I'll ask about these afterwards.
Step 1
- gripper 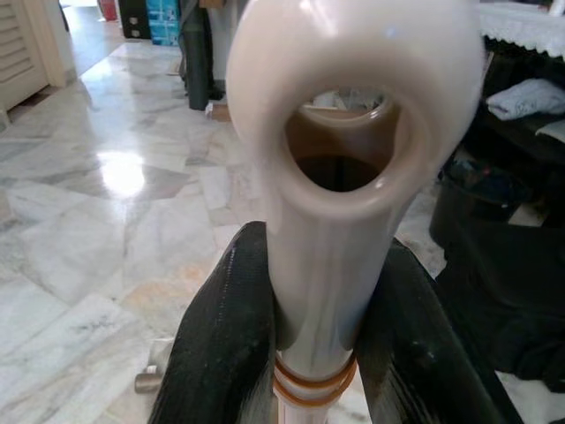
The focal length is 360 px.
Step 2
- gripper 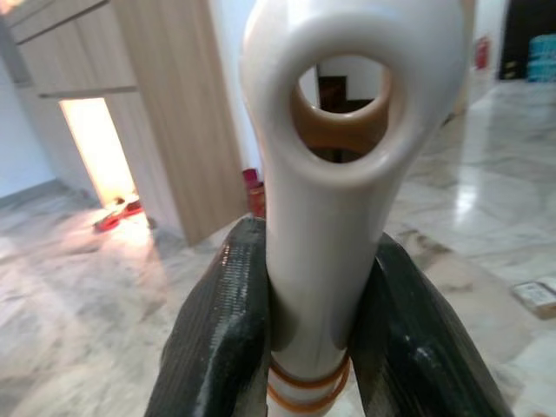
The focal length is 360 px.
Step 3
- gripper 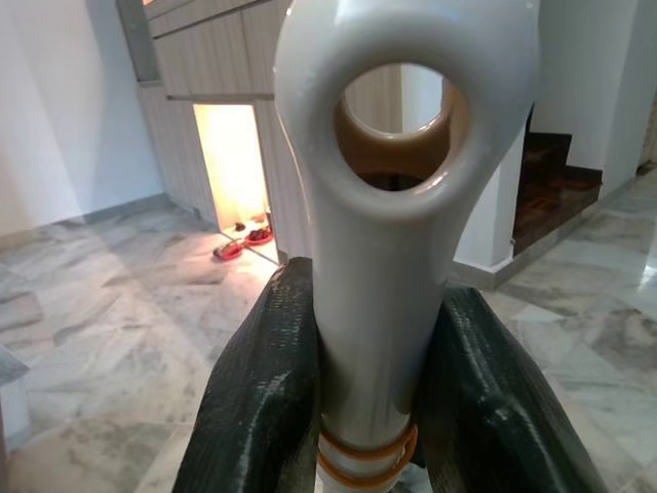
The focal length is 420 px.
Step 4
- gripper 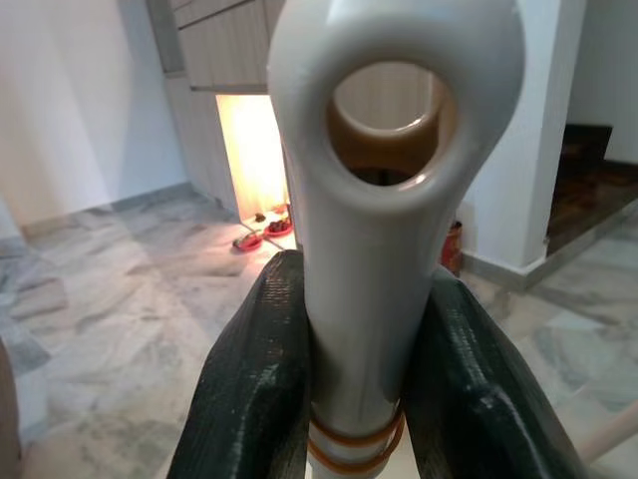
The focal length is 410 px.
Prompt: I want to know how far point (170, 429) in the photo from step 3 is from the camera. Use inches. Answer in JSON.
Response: {"answer_in": 41.5}

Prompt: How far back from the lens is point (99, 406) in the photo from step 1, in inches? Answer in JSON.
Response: {"answer_in": 30.6}

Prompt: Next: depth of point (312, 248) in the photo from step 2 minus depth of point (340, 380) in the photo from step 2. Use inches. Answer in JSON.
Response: {"answer_in": -1.2}

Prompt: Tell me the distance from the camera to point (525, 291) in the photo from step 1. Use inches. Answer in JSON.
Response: {"answer_in": 33.5}

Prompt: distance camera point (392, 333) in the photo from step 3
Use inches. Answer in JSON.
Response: {"answer_in": 2.5}

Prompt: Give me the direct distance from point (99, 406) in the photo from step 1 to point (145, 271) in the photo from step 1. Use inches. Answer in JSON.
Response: {"answer_in": 15.6}

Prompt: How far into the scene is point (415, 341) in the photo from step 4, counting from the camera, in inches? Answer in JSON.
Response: {"answer_in": 2.9}

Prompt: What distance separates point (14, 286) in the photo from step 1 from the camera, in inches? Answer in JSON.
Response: {"answer_in": 39.8}

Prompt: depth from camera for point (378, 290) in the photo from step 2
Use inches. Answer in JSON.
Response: {"answer_in": 2.7}

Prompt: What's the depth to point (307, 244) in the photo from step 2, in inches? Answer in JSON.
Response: {"answer_in": 2.3}

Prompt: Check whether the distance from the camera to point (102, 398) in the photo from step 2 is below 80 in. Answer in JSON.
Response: {"answer": true}

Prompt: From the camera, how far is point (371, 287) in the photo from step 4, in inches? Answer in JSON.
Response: {"answer_in": 2.3}

